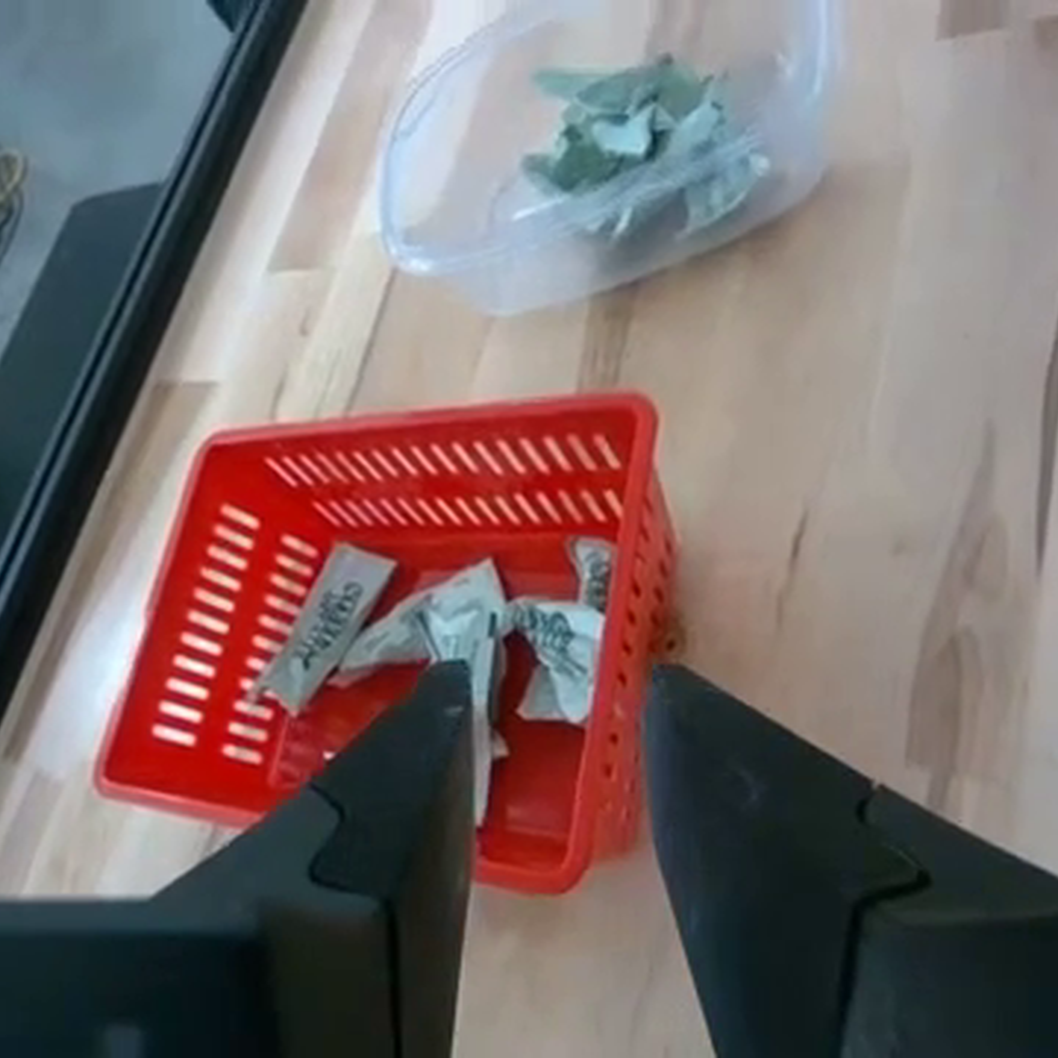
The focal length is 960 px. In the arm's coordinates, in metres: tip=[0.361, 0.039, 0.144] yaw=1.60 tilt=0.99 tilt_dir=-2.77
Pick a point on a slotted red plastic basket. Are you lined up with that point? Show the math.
Slotted red plastic basket: pixel (230, 589)
Where the gripper would land if it went straight down: (799, 910)
Error right in the image ≈ -0.148 m
Error up in the image ≈ 0.102 m
Image right, in the arm's axes = (cos(yaw), sin(yaw)) = (cos(1.60), sin(1.60)) = (-0.029, 1.000)
Image up, in the arm's axes = (-sin(yaw), cos(yaw)) = (-1.000, -0.029)
Move = error right · image right + error up · image up = -0.148 · (-0.029, 1.000) + 0.102 · (-1.000, -0.029) = (-0.098, -0.151) m
Goal = tip + move = (0.361, 0.039) + (-0.098, -0.151) = (0.263, -0.112) m
Length of the move = √((-0.098)² + (-0.151)²) = 0.180 m
Lined up (within 0.02 m)? 0.180 ≥ 0.02, so no
